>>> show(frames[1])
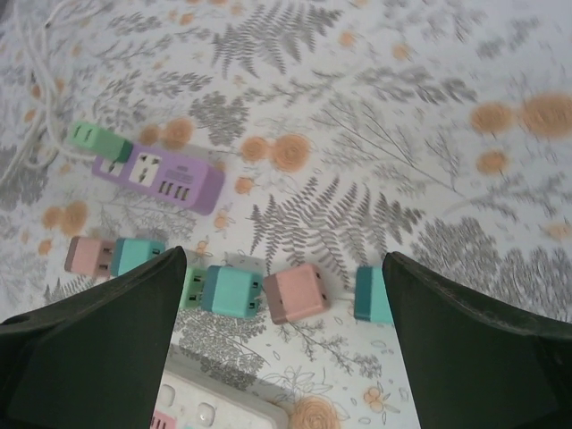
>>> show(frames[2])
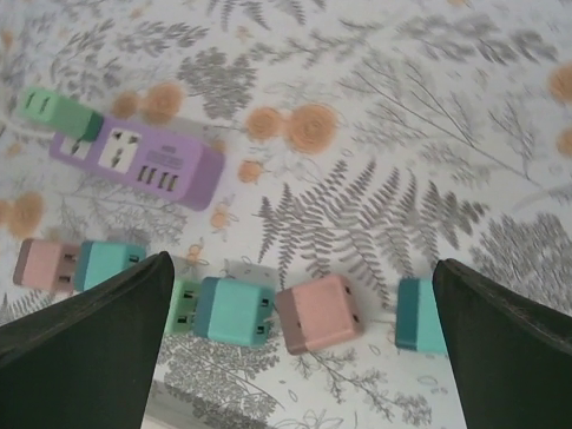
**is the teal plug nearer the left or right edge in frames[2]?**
Left.

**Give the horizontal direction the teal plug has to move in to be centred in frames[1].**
Right.

